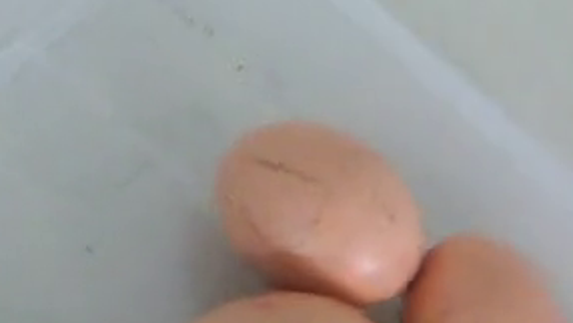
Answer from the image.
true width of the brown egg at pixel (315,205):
54 mm
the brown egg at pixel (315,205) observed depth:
245 mm
